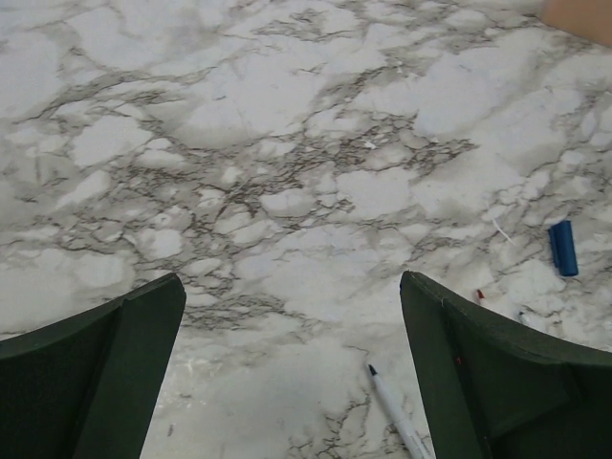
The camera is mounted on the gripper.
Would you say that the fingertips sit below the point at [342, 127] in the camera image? yes
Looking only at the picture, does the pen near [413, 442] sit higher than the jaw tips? no
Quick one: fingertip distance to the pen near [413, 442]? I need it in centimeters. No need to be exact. 15 cm
